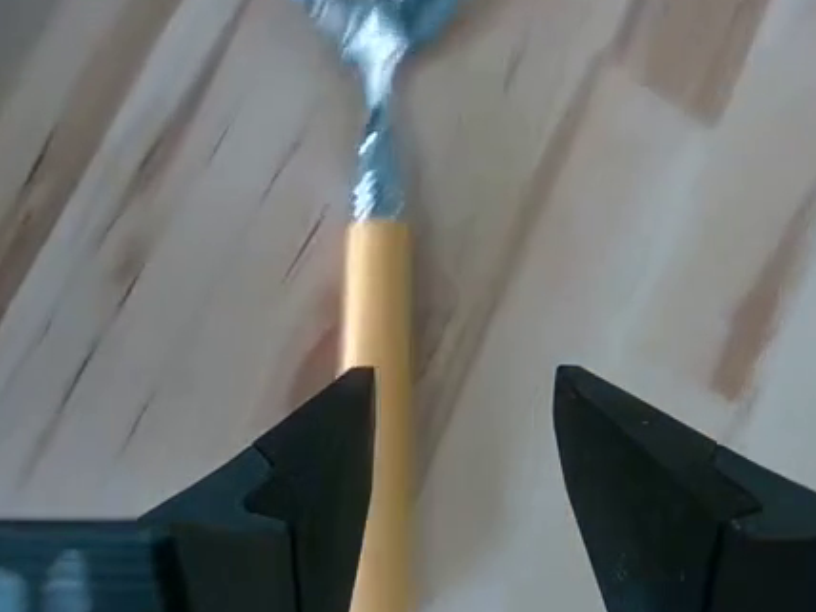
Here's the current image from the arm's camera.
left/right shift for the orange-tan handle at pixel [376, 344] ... left 1.9 centimetres
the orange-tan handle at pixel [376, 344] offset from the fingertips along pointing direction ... 2.7 centimetres
